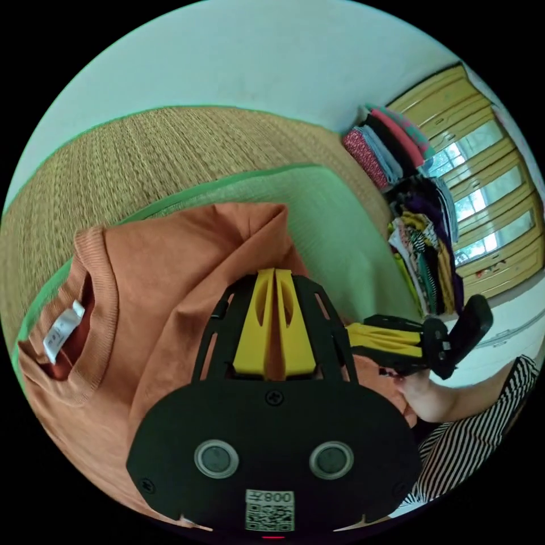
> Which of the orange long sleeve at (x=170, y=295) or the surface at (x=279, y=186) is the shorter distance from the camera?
I'd say the orange long sleeve at (x=170, y=295).
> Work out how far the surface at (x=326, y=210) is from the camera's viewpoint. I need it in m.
0.27 m, roughly.
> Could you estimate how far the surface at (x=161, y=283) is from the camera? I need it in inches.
Somewhere near 4 in.
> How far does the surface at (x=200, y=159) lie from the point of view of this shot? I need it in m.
Its depth is about 0.17 m.
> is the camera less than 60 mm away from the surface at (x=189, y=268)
Nope
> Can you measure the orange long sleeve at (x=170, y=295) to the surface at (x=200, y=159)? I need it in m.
I get 0.19 m.
